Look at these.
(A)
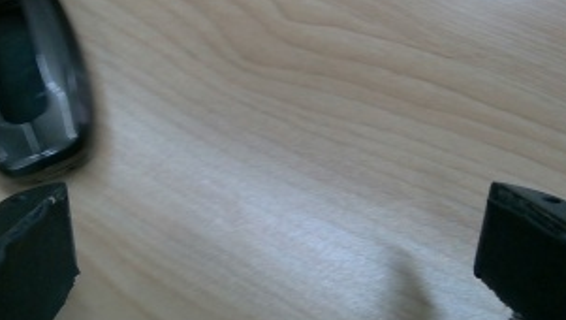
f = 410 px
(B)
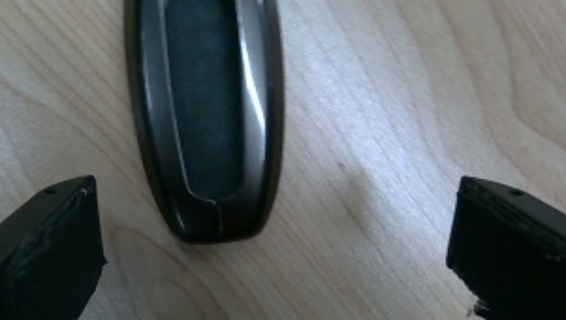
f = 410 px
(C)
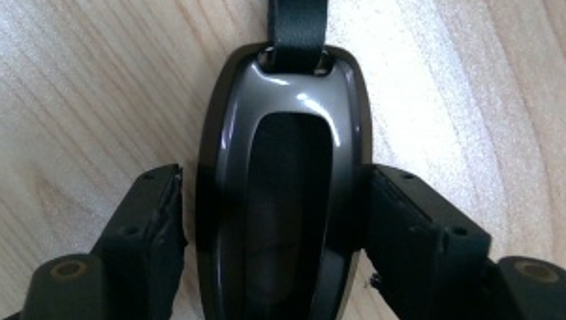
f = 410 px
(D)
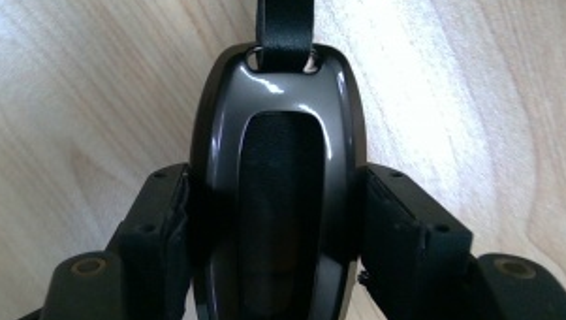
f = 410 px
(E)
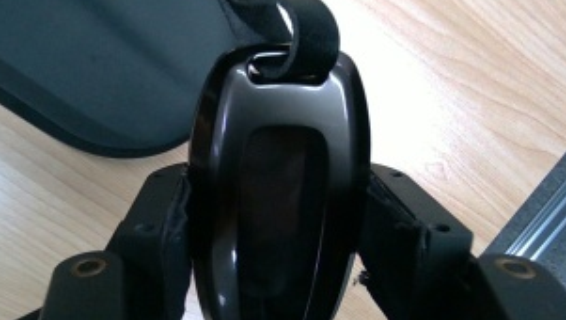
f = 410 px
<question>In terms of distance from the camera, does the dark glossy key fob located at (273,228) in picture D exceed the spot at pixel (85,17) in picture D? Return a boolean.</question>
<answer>False</answer>
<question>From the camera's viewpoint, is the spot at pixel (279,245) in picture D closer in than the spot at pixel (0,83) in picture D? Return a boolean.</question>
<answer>True</answer>
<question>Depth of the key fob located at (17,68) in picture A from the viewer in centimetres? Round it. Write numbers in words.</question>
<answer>Twelve centimetres.</answer>
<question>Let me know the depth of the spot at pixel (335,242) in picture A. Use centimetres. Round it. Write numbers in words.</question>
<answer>Twelve centimetres.</answer>
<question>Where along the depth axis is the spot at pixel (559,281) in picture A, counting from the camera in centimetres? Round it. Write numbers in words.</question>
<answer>Seven centimetres.</answer>
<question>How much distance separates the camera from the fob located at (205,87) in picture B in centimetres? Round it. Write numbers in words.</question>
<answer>Eleven centimetres.</answer>
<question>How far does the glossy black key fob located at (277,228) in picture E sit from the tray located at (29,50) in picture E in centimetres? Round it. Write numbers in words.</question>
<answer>Twenty-four centimetres.</answer>
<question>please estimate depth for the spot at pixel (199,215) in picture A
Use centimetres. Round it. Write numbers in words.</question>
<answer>Twelve centimetres.</answer>
